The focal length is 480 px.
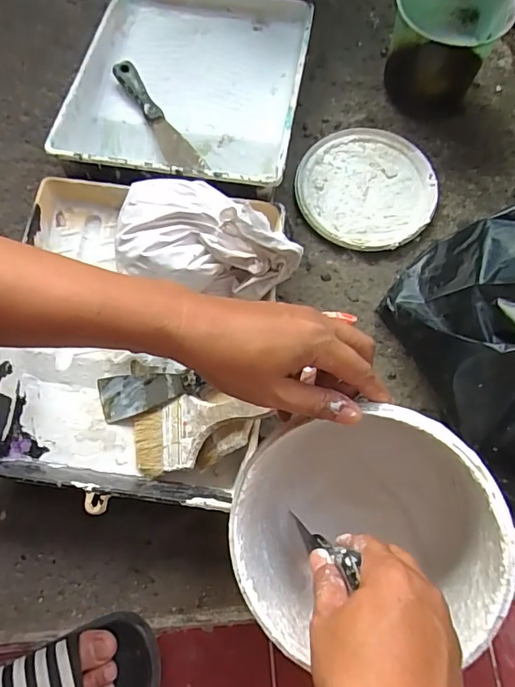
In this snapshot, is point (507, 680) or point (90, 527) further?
point (90, 527)

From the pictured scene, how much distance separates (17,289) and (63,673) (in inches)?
13.30

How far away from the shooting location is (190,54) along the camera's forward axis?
2.342ft

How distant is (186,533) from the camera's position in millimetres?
515

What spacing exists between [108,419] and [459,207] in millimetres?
517

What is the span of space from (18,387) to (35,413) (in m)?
0.036

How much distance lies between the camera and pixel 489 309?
18.82 inches

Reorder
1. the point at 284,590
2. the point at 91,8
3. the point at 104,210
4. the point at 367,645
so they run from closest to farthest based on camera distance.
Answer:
the point at 367,645, the point at 284,590, the point at 104,210, the point at 91,8

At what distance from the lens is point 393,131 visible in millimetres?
677

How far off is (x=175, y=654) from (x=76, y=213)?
1.634 ft

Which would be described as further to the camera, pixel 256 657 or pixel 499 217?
pixel 499 217

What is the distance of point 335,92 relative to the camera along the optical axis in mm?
713

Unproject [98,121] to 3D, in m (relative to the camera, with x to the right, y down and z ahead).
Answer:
(-0.219, -0.305, 0.666)

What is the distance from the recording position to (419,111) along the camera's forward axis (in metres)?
0.699

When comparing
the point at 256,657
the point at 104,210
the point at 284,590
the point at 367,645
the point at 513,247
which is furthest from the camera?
the point at 104,210

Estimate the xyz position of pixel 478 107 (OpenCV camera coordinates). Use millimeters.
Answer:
(312, -334, 697)

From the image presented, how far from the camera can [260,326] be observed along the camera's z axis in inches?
11.69

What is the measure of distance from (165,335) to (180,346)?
1.1 centimetres

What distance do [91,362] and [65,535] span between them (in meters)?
0.190

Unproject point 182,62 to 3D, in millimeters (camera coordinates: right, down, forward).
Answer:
(-110, -409, 709)

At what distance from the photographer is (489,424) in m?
0.495

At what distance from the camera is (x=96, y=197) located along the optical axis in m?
0.588

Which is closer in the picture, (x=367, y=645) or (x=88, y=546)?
(x=367, y=645)
